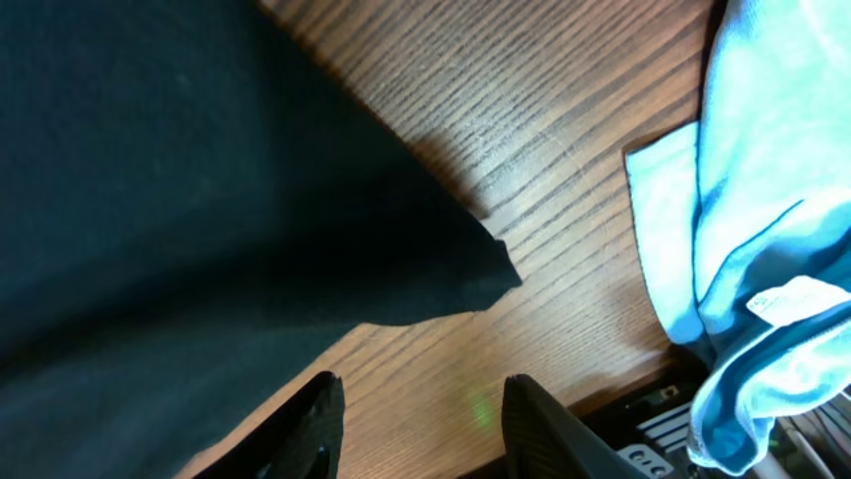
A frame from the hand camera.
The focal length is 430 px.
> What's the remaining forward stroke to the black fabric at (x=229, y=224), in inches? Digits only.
2.3
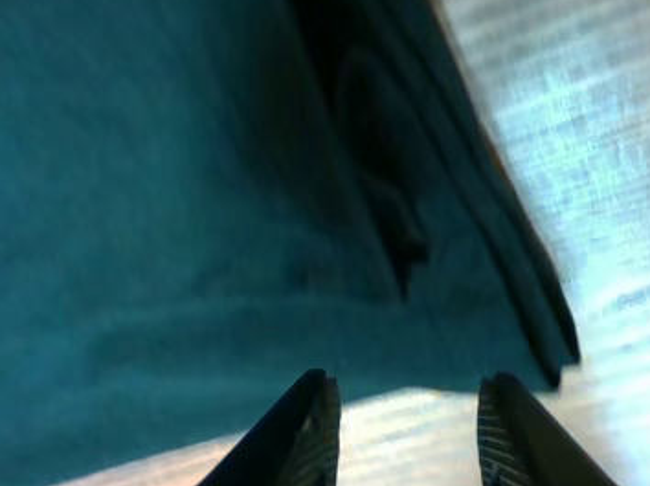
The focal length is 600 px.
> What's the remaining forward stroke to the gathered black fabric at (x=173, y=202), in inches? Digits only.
1.9
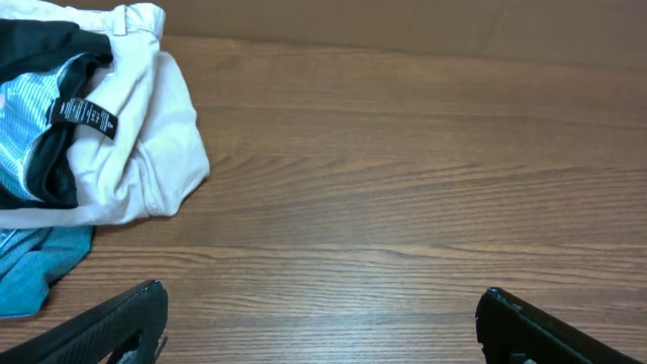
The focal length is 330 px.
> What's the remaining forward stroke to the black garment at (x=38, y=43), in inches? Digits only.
10.2
